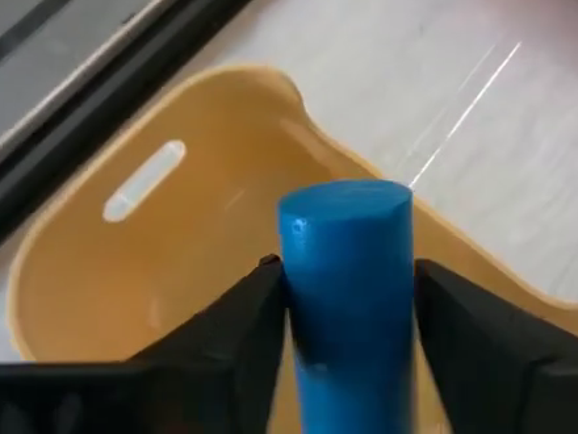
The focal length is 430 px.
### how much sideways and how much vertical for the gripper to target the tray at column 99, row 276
0.074 metres to the left, 0.010 metres down

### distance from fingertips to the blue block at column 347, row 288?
0.026 metres

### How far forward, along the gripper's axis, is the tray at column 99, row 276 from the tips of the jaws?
0.015 metres

